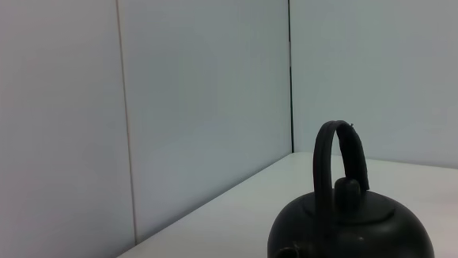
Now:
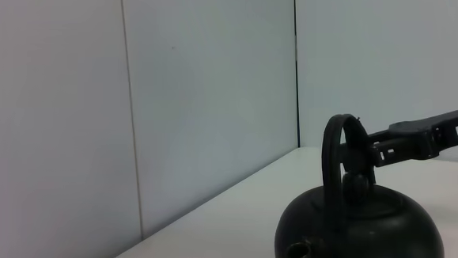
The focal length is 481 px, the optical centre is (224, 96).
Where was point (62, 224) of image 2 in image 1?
[56, 228]
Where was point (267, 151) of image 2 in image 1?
[261, 156]
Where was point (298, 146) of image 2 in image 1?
[292, 152]
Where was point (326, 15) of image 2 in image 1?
[320, 21]
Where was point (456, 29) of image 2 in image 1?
[447, 37]
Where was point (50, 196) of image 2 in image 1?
[44, 201]
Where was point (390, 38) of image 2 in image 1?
[383, 45]
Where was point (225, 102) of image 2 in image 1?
[220, 107]
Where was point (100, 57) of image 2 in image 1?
[95, 62]
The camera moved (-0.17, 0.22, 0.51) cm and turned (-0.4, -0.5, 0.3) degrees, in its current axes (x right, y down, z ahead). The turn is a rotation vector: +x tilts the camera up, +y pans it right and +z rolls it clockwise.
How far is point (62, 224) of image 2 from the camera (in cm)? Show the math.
In image 1: (56, 228)
Lens distortion: small
With the camera's turn undone = (56, 228) rotated by (0.4, 0.5, -0.3) degrees = (62, 225)
Shift in y = 225 - 224 = 1 px, too small to triangulate
Depth ≈ 46.7 cm
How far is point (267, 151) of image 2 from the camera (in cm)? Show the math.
In image 1: (261, 156)
Lens distortion: small
With the camera's turn undone = (261, 156) rotated by (0.4, 0.5, -0.3) degrees = (265, 152)
Shift in x = 265 - 267 = -2 px, too small to triangulate
Depth ≈ 78.9 cm
